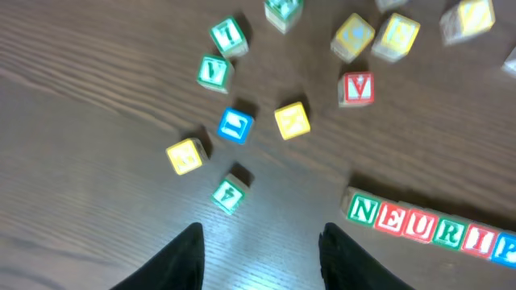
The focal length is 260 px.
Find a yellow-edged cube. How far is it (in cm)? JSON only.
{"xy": [400, 29], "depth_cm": 26.2}
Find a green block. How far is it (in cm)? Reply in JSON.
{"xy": [450, 229], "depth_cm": 26.7}
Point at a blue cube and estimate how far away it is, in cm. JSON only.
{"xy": [237, 121], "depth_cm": 27.7}
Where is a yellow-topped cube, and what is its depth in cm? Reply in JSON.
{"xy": [291, 115], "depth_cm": 27.4}
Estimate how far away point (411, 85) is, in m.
0.29
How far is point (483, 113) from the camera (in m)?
0.29
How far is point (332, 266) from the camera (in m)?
0.08
